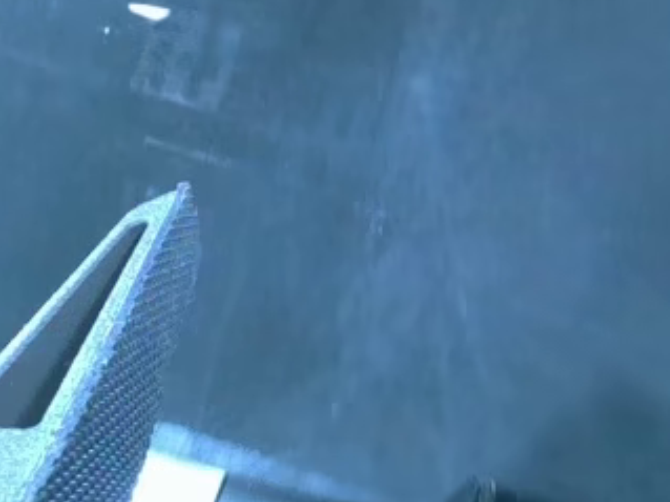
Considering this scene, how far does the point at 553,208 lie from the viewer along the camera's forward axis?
30.3 centimetres

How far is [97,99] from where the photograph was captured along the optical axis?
0.361 m

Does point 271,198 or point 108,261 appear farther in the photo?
point 271,198

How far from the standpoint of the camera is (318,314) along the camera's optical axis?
32.3 cm

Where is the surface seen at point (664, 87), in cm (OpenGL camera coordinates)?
(15.0, 7.4, -29.6)

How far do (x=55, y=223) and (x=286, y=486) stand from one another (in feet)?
0.576

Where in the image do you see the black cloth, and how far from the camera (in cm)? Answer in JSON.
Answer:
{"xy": [442, 36], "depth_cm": 32.3}

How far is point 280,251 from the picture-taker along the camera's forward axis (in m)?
0.331

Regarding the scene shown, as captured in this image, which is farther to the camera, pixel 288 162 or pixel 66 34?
pixel 66 34

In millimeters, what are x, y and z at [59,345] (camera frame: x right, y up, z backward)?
(-38, -13, -98)

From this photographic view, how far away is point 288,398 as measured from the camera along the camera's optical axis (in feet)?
1.060

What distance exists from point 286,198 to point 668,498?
218 mm

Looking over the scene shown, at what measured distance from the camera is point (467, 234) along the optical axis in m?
0.311

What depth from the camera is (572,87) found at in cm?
30.6

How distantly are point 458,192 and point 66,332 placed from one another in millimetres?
237

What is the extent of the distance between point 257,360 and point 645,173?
7.82 inches

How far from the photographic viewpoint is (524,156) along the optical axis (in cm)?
30.8

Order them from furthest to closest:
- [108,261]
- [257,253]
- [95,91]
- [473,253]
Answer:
[95,91] > [257,253] > [473,253] > [108,261]
